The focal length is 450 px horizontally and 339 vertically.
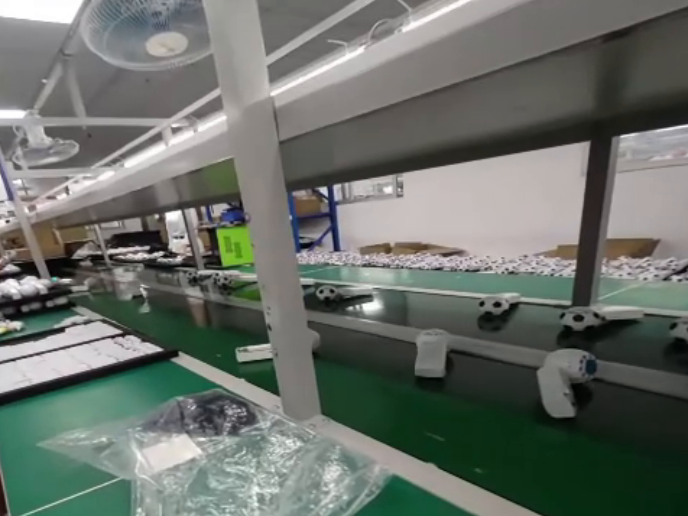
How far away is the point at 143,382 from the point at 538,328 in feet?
2.882

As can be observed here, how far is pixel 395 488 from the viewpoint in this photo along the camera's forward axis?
395 mm

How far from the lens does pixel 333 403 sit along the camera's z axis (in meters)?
0.614

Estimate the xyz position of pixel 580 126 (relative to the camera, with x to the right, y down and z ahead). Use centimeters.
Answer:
(43.5, -31.2, 106.4)

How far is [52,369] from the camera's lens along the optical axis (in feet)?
2.565

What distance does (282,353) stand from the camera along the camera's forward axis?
55.2 centimetres

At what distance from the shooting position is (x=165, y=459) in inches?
17.17

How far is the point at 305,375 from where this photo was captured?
55.6 cm

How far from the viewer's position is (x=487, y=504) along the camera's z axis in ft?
1.273

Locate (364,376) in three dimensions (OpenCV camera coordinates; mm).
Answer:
(35, 255, 719)

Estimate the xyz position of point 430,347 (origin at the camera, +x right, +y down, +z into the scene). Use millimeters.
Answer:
(146, 205, 786)

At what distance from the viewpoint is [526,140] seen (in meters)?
1.093

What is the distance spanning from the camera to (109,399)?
2.164 feet
